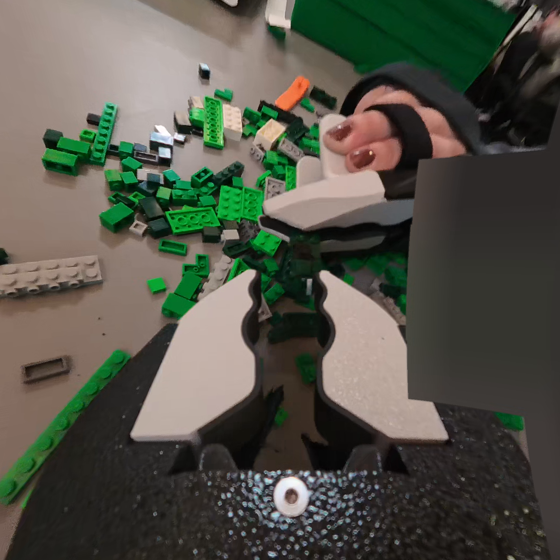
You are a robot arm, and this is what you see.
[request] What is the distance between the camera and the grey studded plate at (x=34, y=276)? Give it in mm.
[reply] About 143 millimetres
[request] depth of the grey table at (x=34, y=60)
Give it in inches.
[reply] About 9.0 inches
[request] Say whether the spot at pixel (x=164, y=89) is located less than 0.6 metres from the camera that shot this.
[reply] Yes
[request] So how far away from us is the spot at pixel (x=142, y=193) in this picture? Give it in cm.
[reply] About 19.4 centimetres
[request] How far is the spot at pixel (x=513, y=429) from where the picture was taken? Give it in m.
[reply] About 0.200 metres
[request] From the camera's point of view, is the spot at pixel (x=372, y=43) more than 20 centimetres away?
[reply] Yes
